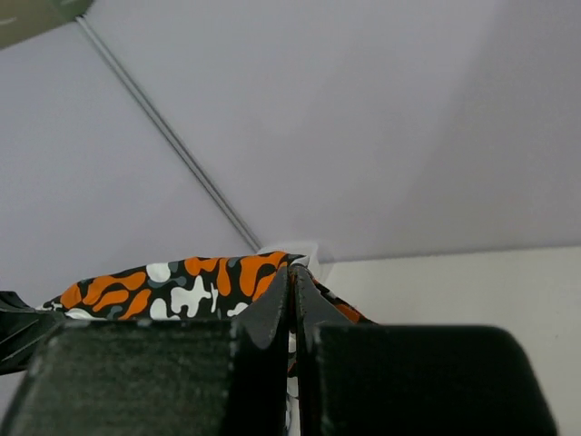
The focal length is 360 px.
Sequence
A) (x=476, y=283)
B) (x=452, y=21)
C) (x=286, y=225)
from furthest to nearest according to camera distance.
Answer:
(x=286, y=225) > (x=476, y=283) > (x=452, y=21)

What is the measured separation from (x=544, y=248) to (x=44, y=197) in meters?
1.119

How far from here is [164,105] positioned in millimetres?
927

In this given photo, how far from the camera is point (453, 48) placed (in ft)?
1.907

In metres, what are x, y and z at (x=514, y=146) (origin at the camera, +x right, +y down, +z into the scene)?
(0.433, -0.138, 0.667)

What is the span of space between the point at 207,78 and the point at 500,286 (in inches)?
32.42

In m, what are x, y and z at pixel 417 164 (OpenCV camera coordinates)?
(0.279, -0.120, 0.784)

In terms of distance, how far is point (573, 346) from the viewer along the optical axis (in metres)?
0.579

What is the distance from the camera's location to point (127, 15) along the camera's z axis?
758 mm

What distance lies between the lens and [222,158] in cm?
100.3

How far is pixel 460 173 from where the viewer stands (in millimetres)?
757

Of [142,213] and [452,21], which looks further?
[142,213]

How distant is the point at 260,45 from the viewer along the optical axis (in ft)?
2.306

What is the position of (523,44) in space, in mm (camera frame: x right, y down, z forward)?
(367, -278, 541)

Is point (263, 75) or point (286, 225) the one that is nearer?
point (263, 75)

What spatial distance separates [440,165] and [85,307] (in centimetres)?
71.9

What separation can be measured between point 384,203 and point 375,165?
12.3 centimetres

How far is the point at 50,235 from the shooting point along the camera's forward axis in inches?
29.40

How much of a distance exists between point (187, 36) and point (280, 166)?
384mm

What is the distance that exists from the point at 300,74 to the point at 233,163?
0.371 m

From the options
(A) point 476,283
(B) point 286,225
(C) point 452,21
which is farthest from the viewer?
(B) point 286,225

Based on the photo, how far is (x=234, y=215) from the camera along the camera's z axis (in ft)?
3.772

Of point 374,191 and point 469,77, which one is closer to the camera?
point 469,77
